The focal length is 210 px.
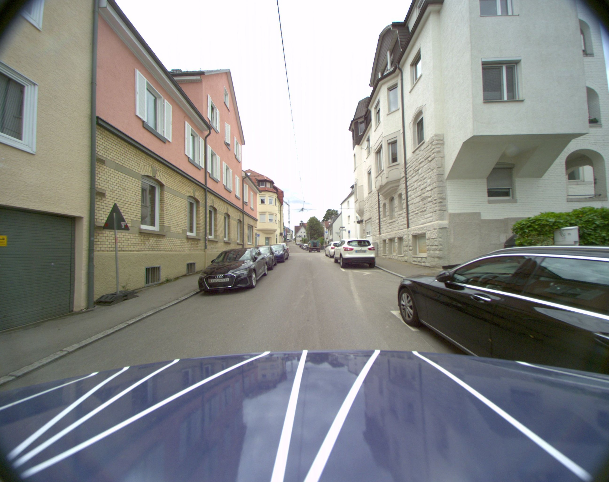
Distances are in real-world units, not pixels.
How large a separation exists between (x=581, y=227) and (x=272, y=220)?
3436 centimetres

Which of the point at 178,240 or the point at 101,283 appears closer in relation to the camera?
the point at 101,283

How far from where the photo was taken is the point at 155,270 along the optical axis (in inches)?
316

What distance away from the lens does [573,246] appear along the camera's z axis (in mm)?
4694

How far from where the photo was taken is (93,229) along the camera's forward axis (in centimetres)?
576

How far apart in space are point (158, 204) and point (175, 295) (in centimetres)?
386

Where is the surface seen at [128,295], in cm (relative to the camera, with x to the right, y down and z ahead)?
(-563, 164, 681)

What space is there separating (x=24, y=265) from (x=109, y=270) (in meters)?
1.69

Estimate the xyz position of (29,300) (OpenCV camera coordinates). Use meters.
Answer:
(-5.88, 1.21, 4.56)

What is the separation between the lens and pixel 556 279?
1.72 metres

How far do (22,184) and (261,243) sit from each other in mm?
32128

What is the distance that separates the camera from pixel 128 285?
6.79 metres

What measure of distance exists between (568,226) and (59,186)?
11.9 metres

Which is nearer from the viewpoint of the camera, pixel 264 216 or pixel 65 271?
pixel 65 271

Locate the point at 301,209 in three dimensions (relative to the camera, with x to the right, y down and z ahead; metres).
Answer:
(-0.57, -4.81, 30.59)

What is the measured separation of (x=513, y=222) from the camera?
29.2 ft

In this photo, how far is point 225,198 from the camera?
15.2 metres

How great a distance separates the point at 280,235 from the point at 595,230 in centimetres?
4147

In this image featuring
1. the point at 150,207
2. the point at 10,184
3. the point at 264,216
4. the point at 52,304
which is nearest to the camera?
the point at 10,184

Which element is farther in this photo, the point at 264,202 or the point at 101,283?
the point at 264,202

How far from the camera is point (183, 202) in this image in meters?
10.0

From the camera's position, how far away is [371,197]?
62.0ft

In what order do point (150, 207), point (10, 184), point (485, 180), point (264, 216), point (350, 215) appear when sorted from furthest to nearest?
point (350, 215), point (264, 216), point (485, 180), point (150, 207), point (10, 184)
